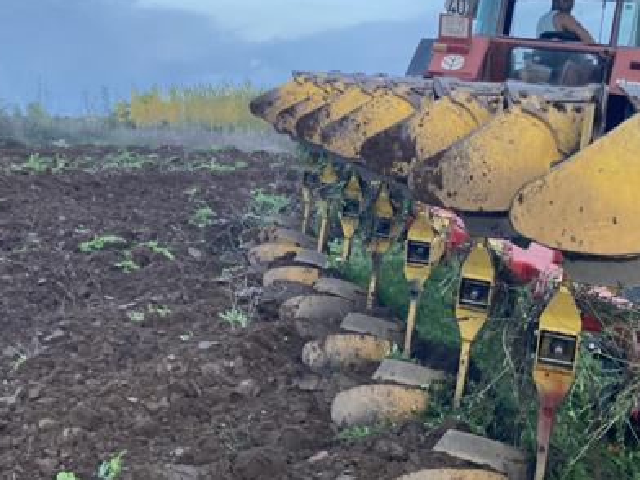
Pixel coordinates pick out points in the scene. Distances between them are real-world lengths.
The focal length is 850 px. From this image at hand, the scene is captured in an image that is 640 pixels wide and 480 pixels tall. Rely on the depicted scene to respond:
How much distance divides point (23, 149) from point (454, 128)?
12009 mm

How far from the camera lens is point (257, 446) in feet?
11.1

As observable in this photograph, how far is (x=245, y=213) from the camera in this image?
8.41 meters

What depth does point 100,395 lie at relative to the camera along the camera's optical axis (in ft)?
12.2

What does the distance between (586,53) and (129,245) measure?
153 inches

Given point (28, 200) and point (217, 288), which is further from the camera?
point (28, 200)

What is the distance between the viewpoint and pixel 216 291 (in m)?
5.66

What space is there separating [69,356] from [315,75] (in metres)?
2.96

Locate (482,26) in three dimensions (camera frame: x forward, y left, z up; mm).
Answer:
(6780, -1302, 1708)

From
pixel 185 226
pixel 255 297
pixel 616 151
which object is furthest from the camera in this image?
pixel 185 226

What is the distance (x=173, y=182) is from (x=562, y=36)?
5.47 metres

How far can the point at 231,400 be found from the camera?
382 cm

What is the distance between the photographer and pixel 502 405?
3347mm

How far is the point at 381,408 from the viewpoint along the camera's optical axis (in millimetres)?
3562

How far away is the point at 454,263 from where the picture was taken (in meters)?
4.56

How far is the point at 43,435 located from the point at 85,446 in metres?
0.21

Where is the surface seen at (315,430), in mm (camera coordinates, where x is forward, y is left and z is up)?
(3579, 16, -793)

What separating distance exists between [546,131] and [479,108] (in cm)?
73

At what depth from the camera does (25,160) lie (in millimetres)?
11713

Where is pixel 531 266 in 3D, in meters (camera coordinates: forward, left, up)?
(3.80, -0.95, -0.12)

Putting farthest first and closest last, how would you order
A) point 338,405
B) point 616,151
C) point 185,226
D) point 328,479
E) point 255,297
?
point 185,226
point 255,297
point 338,405
point 328,479
point 616,151

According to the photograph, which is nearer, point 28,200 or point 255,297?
point 255,297

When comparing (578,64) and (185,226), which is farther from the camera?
(185,226)
